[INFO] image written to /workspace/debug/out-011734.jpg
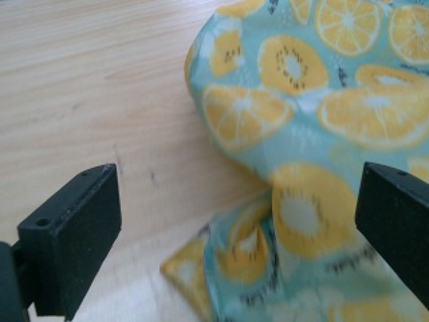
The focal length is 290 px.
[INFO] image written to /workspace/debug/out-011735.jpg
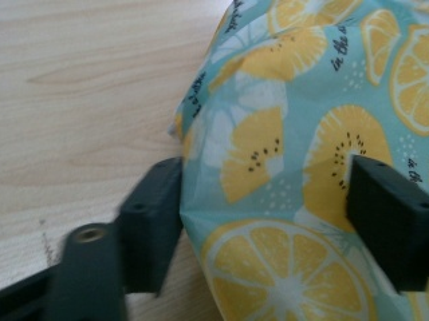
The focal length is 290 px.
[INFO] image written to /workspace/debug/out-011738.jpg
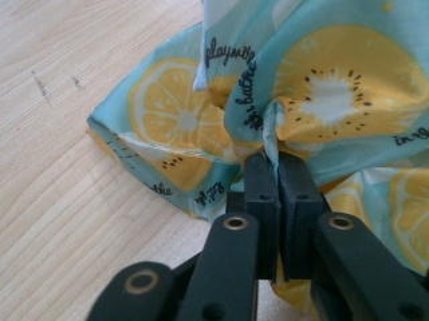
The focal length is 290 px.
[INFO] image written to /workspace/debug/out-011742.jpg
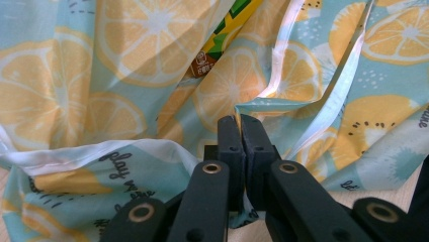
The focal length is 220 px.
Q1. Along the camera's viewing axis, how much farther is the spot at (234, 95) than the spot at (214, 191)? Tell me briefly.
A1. Around 81 mm deeper.

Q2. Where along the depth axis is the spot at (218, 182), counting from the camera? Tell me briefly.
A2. 65 mm from the camera.

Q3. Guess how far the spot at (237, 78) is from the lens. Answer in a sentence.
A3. Its depth is about 147 mm.

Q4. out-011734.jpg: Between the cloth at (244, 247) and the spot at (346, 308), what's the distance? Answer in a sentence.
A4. The distance is about 58 mm.

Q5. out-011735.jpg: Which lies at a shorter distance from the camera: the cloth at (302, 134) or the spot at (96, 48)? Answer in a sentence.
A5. The nearer one is the cloth at (302, 134).

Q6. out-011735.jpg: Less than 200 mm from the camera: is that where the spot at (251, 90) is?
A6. yes

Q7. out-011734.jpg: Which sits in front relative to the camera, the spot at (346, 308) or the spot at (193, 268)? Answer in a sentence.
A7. The closer one is the spot at (346, 308).

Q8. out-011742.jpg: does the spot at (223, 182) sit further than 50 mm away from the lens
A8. yes

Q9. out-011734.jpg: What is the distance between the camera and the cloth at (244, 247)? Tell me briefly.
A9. Estimated at 166 mm.

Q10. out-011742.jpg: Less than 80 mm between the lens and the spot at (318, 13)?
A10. no

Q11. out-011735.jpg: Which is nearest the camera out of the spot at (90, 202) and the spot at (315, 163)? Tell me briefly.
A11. Should be the spot at (315, 163).

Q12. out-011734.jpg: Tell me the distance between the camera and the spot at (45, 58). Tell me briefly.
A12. Looks like 281 mm.

